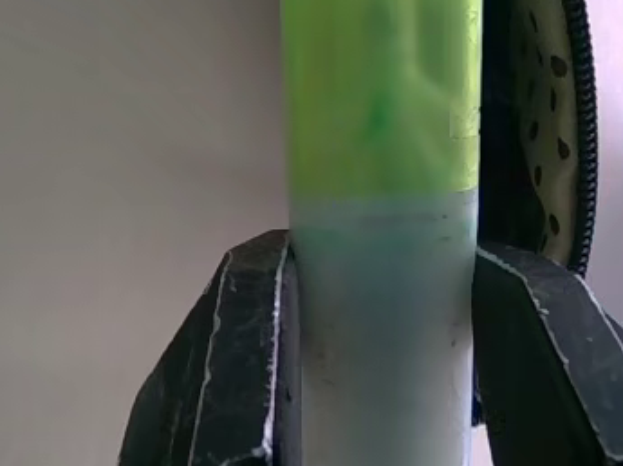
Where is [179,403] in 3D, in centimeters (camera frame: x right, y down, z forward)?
(-1.1, 1.5, 6.4)

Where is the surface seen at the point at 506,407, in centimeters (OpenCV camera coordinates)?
(2.2, 2.0, 8.1)

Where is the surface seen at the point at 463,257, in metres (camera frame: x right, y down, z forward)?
(0.020, 0.003, 0.092)

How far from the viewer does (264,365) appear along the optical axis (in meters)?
0.07

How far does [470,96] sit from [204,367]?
0.154ft

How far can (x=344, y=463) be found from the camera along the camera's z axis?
3.84 inches

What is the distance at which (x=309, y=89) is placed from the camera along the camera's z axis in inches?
3.41

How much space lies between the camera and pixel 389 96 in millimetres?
85

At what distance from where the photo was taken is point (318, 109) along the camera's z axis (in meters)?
0.09

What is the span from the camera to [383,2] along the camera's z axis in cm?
8.2

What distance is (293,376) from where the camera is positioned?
0.08 m

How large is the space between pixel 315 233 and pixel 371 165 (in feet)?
0.04

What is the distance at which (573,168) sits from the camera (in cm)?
13.5

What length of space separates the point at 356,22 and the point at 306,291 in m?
0.03

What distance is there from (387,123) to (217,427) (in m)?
0.04

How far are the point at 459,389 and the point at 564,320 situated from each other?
0.03 metres

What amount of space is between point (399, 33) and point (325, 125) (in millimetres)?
14

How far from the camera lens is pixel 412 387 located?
0.306 ft
